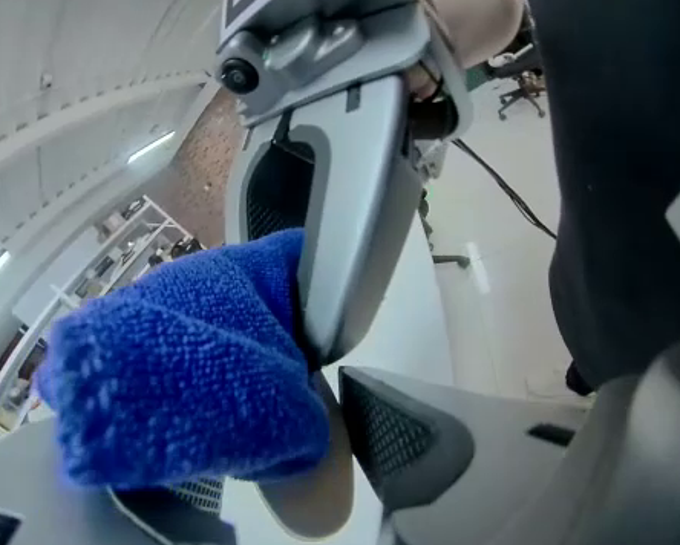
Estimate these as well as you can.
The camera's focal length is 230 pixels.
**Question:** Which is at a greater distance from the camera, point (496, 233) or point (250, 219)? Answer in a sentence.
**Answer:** It's point (496, 233).

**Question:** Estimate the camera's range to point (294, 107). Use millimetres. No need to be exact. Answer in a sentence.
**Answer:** Its depth is about 98 mm.

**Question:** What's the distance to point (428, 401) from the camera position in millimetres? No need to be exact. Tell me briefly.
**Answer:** 54 mm or so.

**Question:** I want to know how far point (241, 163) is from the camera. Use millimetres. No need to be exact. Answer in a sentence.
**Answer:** Its depth is about 117 mm.

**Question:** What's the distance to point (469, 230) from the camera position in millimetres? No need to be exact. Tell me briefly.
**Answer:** Roughly 1757 mm from the viewpoint.

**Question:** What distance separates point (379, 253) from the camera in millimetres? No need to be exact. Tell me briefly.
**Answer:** Around 84 mm.

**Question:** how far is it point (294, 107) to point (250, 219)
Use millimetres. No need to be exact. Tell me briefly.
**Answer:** Just about 63 mm.

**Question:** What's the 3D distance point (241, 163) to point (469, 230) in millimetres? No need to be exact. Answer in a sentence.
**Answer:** It's about 1979 mm.

